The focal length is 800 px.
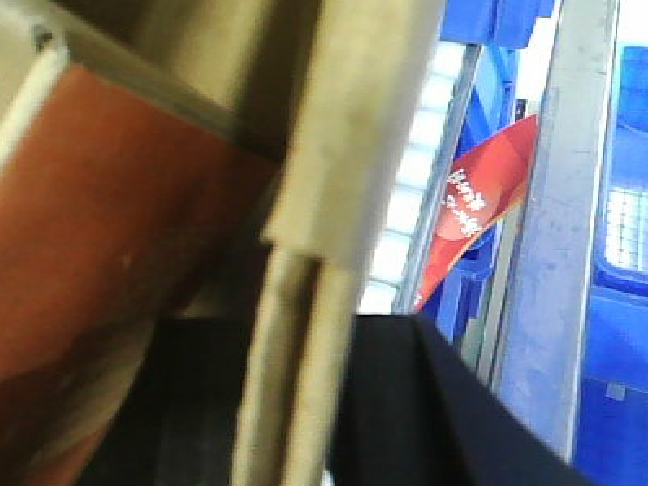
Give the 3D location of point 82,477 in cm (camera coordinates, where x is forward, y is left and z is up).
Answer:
(8.3, 2.4, -2.3)

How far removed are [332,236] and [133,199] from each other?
0.203 ft

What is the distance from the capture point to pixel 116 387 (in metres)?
0.172

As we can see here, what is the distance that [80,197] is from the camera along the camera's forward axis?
0.115 metres

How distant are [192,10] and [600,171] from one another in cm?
28.5

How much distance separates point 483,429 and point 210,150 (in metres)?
0.081

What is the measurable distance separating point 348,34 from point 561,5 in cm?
51.4

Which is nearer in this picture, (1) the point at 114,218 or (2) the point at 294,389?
(2) the point at 294,389

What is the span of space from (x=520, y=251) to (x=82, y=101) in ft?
1.151

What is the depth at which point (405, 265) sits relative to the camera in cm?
48.3

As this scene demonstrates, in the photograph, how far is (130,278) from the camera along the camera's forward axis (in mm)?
144

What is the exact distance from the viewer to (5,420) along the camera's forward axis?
133 millimetres

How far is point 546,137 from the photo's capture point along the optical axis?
47.7cm

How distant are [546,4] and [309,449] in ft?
1.597

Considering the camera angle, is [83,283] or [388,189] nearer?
[388,189]

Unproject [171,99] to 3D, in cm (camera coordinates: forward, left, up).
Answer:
(13.0, 2.5, 2.3)

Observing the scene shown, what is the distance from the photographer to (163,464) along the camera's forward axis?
0.086 meters

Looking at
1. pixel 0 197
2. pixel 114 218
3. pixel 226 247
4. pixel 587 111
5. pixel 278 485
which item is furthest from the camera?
pixel 587 111

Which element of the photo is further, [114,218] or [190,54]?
[190,54]

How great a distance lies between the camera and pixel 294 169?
0.078 metres

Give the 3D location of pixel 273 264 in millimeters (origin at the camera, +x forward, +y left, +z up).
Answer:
(78, 5, -2)

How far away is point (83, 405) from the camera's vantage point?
0.529ft

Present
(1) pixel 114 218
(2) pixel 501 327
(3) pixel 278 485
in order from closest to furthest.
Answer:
(3) pixel 278 485 < (1) pixel 114 218 < (2) pixel 501 327
